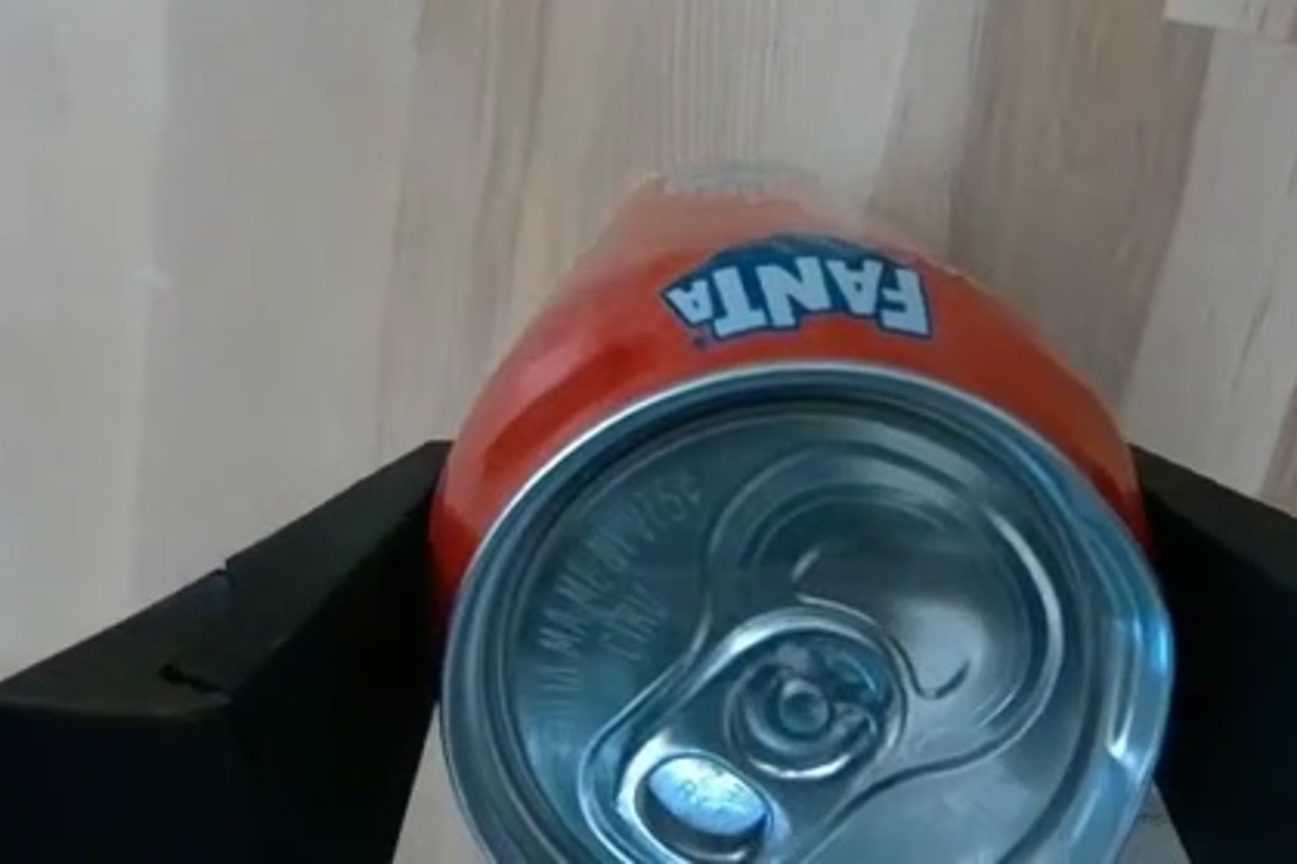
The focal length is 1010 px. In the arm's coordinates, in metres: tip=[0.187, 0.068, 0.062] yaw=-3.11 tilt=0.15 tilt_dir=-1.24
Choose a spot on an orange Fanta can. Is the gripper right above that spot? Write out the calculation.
Orange Fanta can: pixel (766, 323)
Spot straight below the gripper: (770, 490)
Gap right in the picture ≈ -0.002 m
Gap up in the picture ≈ 0.026 m
Picture right, in the arm's axes = (cos(yaw), sin(yaw)) = (cos(-3.11), sin(-3.11)) = (-1.000, -0.032)
Picture up, in the arm's axes = (-sin(yaw), cos(yaw)) = (0.032, -1.000)
Move = gap right × picture right + gap up × picture up = -0.002 × (-1.000, -0.032) + 0.026 × (0.032, -1.000) = (0.003, -0.026) m
Target = tip + move = (0.187, 0.068) + (0.003, -0.026) = (0.190, 0.042) m
Distance to move = √(0.003² + (-0.026)²) = 0.026 m
Lined up (within 0.02 m)? 0.026 ≥ 0.02, so no
